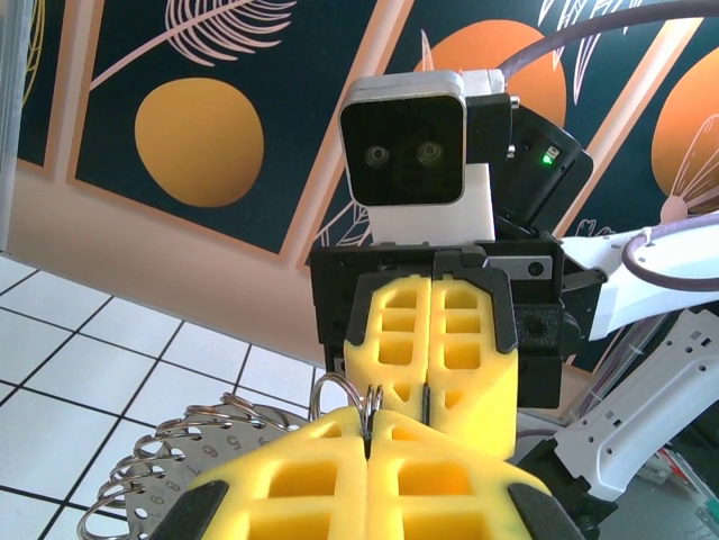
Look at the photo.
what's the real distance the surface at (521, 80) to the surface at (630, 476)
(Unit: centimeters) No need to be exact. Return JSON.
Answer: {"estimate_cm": 48}
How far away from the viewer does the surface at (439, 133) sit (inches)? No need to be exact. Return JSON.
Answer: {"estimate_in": 6}
